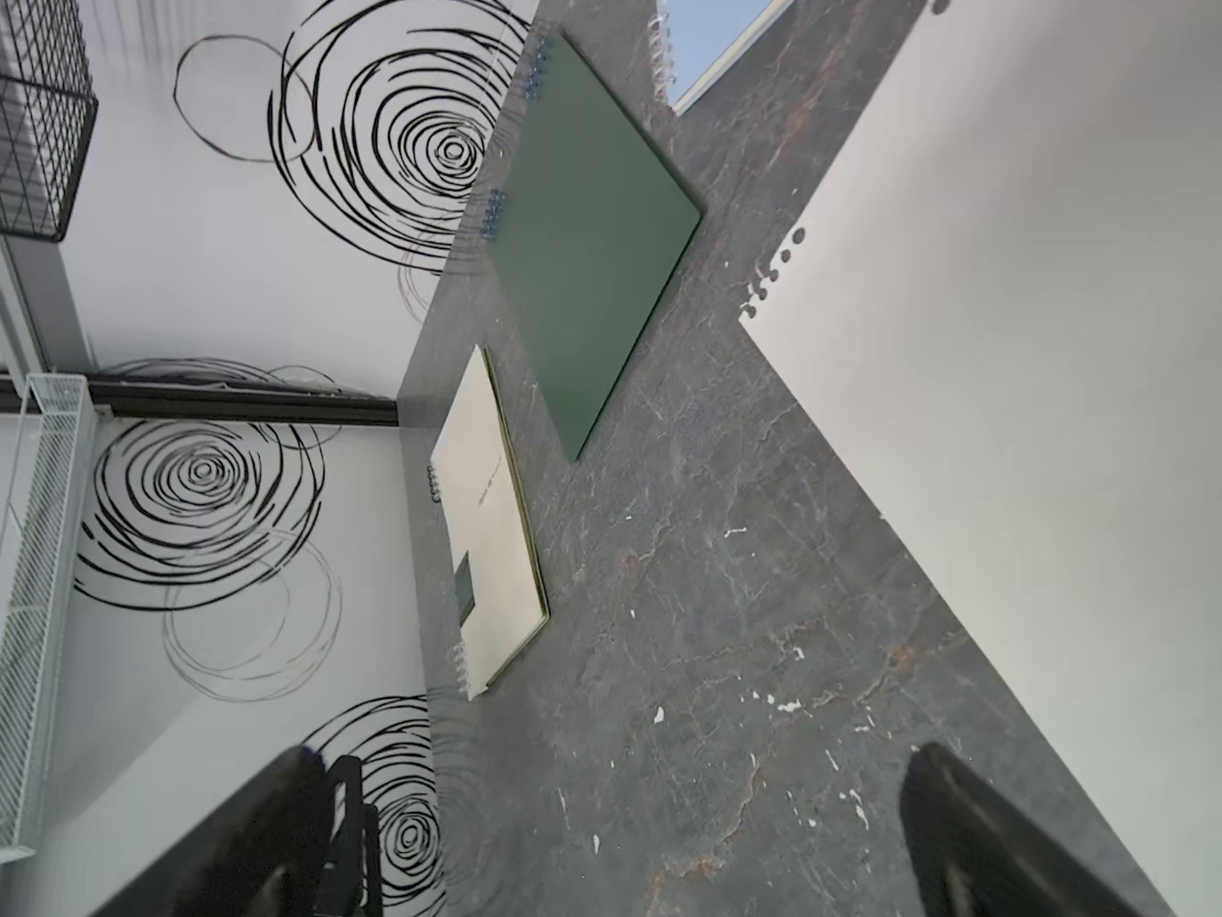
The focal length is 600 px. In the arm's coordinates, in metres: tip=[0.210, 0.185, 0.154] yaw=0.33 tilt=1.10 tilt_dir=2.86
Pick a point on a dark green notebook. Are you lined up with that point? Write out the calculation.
Dark green notebook: at (595, 216)
Where the gripper would land if it went straight down: (1058, 649)
Error right in the picture ≈ -0.264 m
Error up in the picture ≈ 0.215 m
Picture right, in the arm's axes = (cos(yaw), sin(yaw)) = (cos(0.33), sin(0.33)) = (0.946, 0.324)
Picture up, in the arm's axes = (-sin(yaw), cos(yaw)) = (-0.324, 0.946)
Move = error right × picture right + error up × picture up = -0.264 × (0.946, 0.324) + 0.215 × (-0.324, 0.946) = (-0.319, 0.118) m
Target = tip + move = (0.210, 0.185) + (-0.319, 0.118) = (-0.109, 0.303) m
Distance to move = √((-0.319)² + 0.118²) = 0.340 m
Lined up (within 0.02 m)? 0.340 ≥ 0.02, so no
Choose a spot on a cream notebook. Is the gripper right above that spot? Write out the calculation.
Cream notebook: at (501, 598)
Where the gripper would land if it went straight down: (1058, 649)
Error right in the picture ≈ -0.414 m
Error up in the picture ≈ -0.048 m (measured parallel to the ground, though from here the point appears above the landing spot)
Picture right, in the arm's axes = (cos(yaw), sin(yaw)) = (cos(0.33), sin(0.33)) = (0.946, 0.324)
Picture up, in the arm's axes = (-sin(yaw), cos(yaw)) = (-0.324, 0.946)
Move = error right × picture right + error up × picture up = -0.414 × (0.946, 0.324) + (-0.048) × (-0.324, 0.946) = (-0.376, -0.180) m
Target = tip + move = (0.210, 0.185) + (-0.376, -0.180) = (-0.166, 0.005) m
Distance to move = √((-0.376)² + (-0.180)²) = 0.417 m
Lined up (within 0.02 m)? 0.417 ≥ 0.02, so no
